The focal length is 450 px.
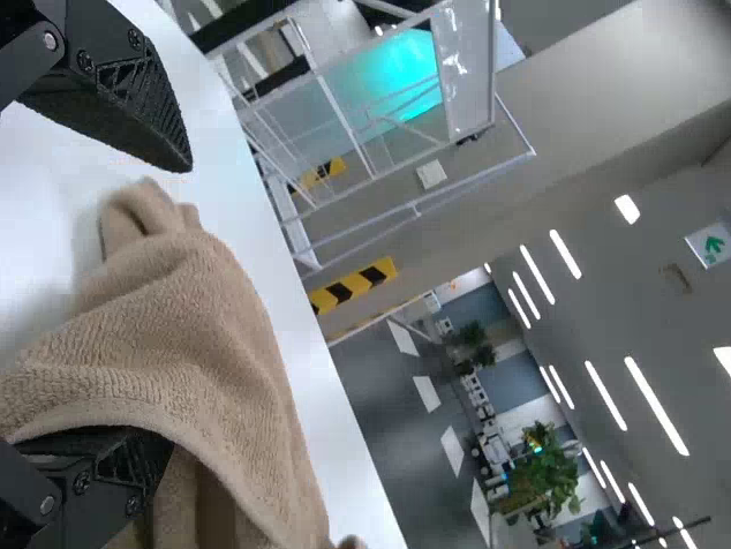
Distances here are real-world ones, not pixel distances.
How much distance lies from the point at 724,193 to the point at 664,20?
1.15 m

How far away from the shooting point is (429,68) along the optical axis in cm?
232.6

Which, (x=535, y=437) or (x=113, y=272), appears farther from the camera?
(x=535, y=437)

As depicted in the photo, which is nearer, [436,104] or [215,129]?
[215,129]

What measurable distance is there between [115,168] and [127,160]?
21 millimetres

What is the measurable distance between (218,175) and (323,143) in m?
1.87

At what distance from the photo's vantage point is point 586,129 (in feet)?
6.84

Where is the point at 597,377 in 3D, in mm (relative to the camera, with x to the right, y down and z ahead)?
(4002, 1780, 7766)

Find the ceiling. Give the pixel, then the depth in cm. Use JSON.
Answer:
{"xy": [678, 189], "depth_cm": 307.4}

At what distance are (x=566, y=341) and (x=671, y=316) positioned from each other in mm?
4997

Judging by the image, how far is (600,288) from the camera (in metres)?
5.66

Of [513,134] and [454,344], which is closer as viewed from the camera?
[513,134]

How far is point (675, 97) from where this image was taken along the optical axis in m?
2.01

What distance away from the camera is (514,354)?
12.31 m

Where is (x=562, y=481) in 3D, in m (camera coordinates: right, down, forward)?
(3.606, 3.801, 8.267)

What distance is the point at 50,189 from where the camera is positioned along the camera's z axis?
25.4 centimetres

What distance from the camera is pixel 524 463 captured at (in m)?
8.90

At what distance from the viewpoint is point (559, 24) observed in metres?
3.75
